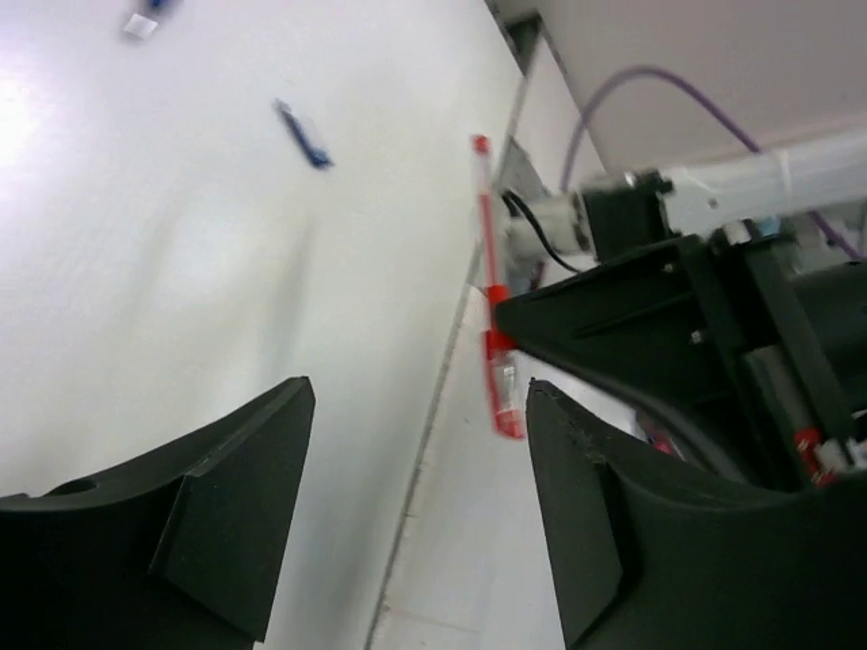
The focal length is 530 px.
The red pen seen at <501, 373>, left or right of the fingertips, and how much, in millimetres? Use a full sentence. For the fingers to line up with the red pen seen at <501, 373>, the hand should shift 34 millimetres right.
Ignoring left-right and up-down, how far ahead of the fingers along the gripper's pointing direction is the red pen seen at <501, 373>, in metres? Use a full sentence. Measured along the approach axis, the fingertips are short of the red pen seen at <501, 373> by 0.048 metres.
